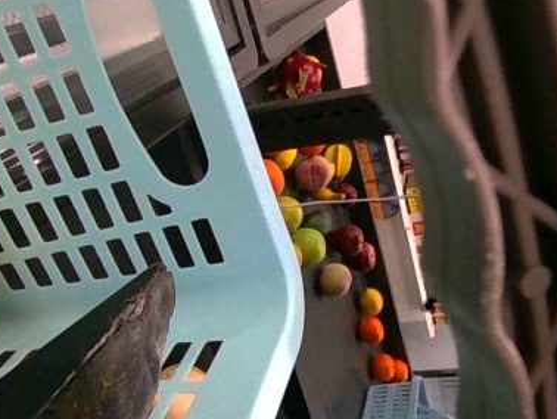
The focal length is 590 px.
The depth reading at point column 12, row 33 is 28.6 centimetres.
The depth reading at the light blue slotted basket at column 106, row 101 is 26.7 centimetres.
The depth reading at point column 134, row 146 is 27.5 centimetres.
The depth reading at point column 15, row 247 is 31.5 centimetres.
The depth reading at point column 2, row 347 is 30.9 centimetres.
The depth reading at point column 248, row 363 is 25.5 centimetres.
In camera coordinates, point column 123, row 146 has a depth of 27.6 centimetres.
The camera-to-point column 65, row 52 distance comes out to 26.4 centimetres.
